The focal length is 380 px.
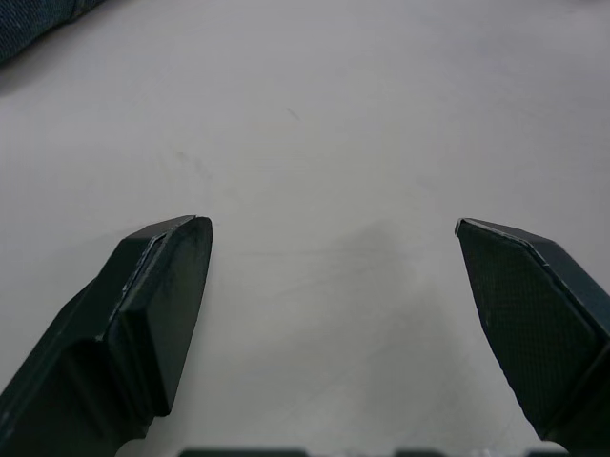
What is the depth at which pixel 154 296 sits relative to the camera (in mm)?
62

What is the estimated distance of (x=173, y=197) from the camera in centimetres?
11.4

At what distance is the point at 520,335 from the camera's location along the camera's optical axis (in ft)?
0.230

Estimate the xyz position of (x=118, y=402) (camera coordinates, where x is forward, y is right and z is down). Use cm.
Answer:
(6.1, -3.0, 2.9)

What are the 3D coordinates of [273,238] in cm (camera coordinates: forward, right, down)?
(11.3, -0.9, 0.3)

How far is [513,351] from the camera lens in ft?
0.238

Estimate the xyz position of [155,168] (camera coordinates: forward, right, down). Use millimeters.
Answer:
(118, -46, -18)

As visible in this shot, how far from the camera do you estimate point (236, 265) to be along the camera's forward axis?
0.106 meters

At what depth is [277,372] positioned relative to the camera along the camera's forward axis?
0.092 metres

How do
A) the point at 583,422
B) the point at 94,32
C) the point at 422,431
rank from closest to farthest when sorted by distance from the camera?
the point at 583,422 < the point at 422,431 < the point at 94,32

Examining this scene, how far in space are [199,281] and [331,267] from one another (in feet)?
0.137

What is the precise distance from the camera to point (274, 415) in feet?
0.283

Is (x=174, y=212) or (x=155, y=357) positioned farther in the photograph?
(x=174, y=212)

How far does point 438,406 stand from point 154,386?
6.8 centimetres

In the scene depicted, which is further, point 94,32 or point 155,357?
point 94,32

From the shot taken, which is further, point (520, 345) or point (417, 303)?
point (417, 303)

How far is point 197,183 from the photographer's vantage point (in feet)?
0.389

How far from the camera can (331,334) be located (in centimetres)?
10.1

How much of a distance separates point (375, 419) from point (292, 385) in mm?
22

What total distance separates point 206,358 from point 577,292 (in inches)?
3.02

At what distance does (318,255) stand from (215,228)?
0.032 m

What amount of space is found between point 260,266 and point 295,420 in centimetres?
4.1

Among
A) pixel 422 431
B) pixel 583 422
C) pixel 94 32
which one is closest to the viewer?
pixel 583 422
